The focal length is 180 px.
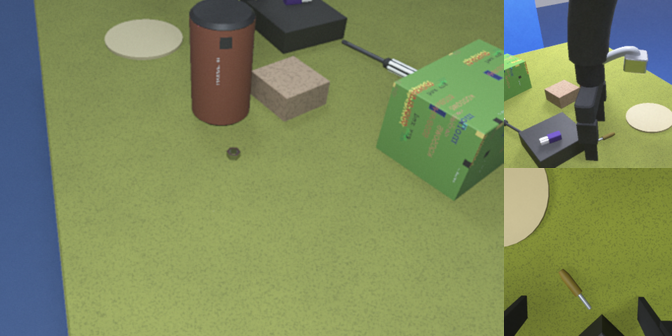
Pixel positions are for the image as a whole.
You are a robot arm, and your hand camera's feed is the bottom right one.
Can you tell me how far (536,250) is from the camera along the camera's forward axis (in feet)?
0.57

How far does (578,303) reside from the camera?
17.7 cm

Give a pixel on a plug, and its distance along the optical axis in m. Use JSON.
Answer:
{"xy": [573, 287], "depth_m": 0.166}

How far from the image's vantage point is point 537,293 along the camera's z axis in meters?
0.18

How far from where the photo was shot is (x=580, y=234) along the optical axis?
167mm

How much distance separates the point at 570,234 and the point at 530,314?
0.09m

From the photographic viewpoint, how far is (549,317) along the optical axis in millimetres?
181

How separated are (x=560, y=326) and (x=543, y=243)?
0.274ft

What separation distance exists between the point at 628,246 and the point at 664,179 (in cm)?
6.5

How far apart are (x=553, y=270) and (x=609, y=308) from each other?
0.211 ft

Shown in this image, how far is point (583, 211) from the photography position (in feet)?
0.54

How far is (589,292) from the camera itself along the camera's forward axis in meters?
0.17

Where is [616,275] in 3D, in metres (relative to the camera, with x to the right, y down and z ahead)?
(0.026, 0.022, 0.170)

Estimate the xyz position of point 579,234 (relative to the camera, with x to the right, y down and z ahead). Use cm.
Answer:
(-0.7, -1.5, 16.8)

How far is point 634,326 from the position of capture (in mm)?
176
